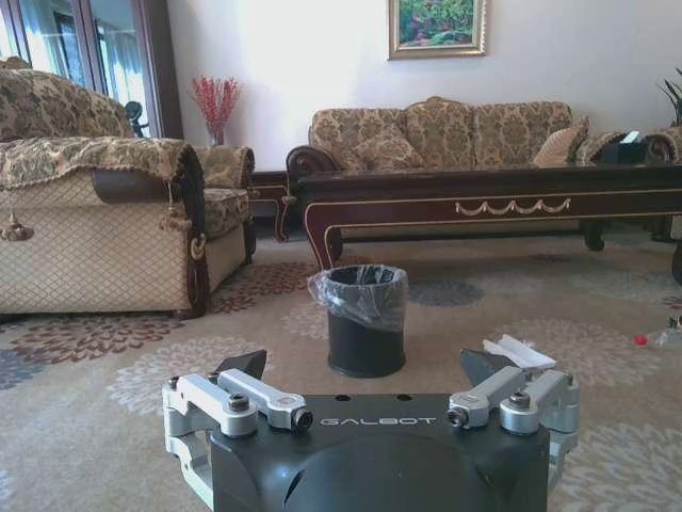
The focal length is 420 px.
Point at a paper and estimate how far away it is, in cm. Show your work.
Pixel: (519, 349)
Opposite edges: (495, 341), (550, 367)
Size in the image = sqrt((550 - 495)**2 + (367 - 341)**2) = 61 px
Physical size ~ 18.1 cm
Distance from the camera = focal length * physical size / size in the image = 420 * 18.1 / 61 = 124.6 cm
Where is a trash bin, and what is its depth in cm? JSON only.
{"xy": [367, 319], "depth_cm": 108.9}
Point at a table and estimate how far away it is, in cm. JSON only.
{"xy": [481, 192], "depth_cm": 166.7}
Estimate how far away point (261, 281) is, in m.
2.100
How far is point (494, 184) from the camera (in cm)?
165.4
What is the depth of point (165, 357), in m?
1.310
